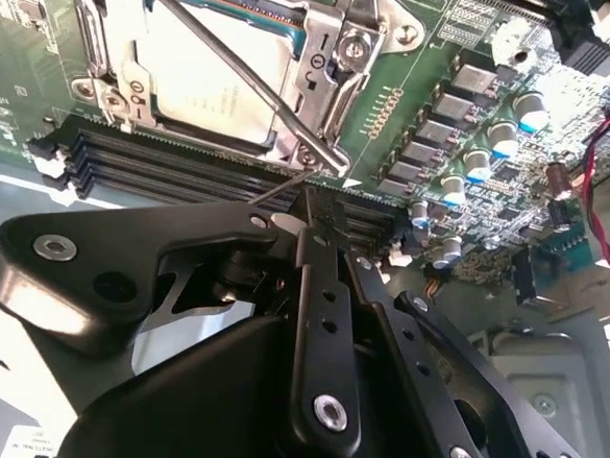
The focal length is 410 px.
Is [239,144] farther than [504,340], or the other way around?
[504,340]

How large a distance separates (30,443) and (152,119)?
0.399 feet

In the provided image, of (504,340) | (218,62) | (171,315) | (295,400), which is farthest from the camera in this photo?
(504,340)

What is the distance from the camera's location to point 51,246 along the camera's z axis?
6.9 centimetres

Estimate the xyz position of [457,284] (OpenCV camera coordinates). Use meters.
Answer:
(0.082, 0.030, 0.222)

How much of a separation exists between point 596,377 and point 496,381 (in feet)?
0.30

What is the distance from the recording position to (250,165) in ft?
0.55

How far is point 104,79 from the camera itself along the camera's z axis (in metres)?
0.13

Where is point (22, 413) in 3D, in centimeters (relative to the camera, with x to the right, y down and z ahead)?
(-10.2, 6.7, 14.6)

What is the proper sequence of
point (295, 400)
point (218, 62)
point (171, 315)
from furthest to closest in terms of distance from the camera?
point (218, 62), point (171, 315), point (295, 400)

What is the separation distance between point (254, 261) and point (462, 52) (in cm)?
8.0

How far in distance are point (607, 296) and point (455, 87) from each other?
4.35 inches

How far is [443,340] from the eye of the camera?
10.7 cm

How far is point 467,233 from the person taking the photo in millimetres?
186

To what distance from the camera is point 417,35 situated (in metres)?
0.11

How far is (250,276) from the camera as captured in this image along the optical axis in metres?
0.11

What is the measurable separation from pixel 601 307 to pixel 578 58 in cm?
11.6

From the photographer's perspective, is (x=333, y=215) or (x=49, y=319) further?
(x=333, y=215)

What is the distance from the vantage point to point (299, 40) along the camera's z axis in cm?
11.0

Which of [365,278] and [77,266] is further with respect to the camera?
[365,278]

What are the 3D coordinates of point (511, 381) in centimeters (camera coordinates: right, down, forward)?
(8.5, 6.3, 16.9)

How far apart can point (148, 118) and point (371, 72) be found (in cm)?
7.6

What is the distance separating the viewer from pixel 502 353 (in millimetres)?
179
